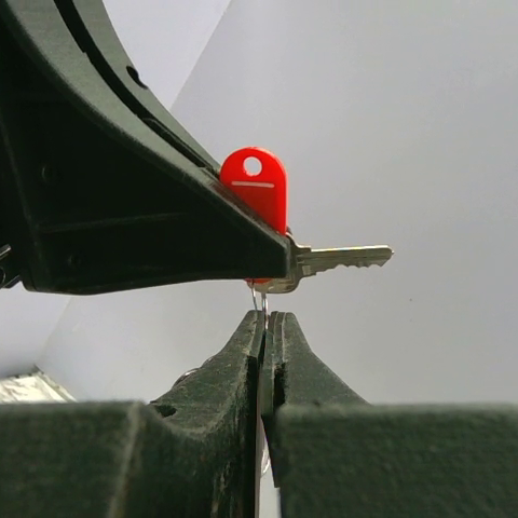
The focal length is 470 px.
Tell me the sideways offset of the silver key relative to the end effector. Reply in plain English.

Approximately 0.6 inches to the right.

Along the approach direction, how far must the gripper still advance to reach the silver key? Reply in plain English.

Around 1.0 inches forward.

